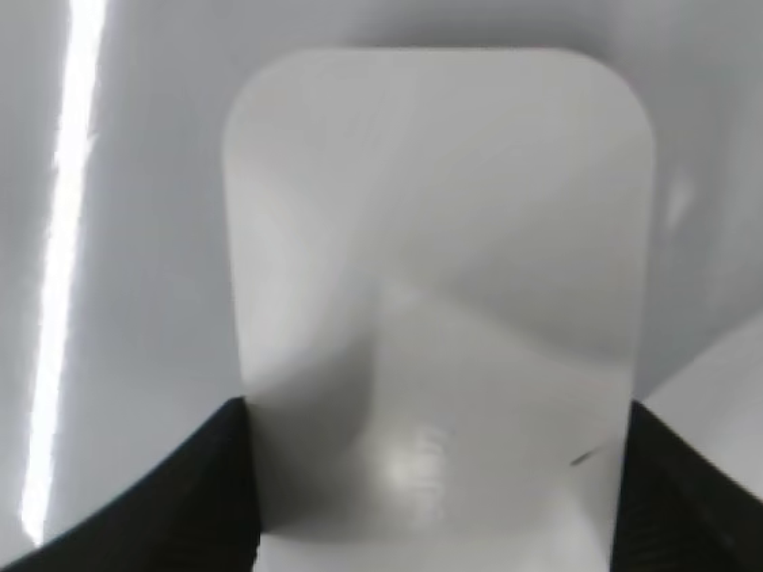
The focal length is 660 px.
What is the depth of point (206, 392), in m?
0.15
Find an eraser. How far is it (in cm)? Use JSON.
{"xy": [435, 297], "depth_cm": 9.9}
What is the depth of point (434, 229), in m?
0.10
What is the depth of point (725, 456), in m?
0.14
